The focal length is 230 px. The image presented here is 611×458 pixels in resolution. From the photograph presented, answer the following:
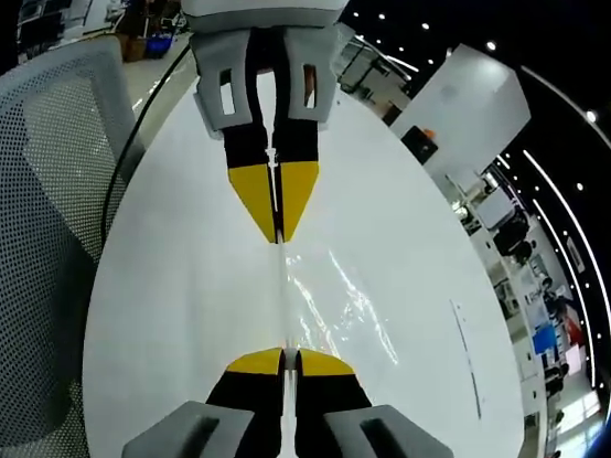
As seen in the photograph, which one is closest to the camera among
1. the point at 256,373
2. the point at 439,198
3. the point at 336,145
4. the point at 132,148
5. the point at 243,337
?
the point at 256,373

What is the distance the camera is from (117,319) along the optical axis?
117 mm

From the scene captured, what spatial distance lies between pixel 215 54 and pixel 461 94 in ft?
10.326

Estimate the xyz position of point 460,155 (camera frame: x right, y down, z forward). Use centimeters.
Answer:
(182.0, -86.1, 217.8)

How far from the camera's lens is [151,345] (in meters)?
0.123

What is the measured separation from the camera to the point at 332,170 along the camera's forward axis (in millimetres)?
445

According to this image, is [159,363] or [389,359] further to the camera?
[389,359]

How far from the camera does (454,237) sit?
0.726 m

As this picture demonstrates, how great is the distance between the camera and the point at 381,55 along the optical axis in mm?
4082

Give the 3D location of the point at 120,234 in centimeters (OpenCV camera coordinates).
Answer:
(-15.9, 0.4, 15.5)

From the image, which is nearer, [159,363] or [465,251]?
[159,363]

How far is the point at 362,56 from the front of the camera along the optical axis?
4.338 meters

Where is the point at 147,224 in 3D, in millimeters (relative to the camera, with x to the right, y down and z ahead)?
(-144, -5, 177)

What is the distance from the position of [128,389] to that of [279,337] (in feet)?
0.440

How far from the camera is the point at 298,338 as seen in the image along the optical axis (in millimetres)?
196

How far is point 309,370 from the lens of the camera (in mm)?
85

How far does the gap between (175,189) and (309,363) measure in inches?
8.47

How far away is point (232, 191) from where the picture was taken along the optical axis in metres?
0.263

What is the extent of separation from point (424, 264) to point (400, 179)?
0.364m

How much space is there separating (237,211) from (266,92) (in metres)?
0.506

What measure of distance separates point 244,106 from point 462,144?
2.929m

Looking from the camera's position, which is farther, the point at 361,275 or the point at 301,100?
the point at 361,275

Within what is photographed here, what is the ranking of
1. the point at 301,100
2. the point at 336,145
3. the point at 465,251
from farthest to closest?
the point at 465,251, the point at 336,145, the point at 301,100
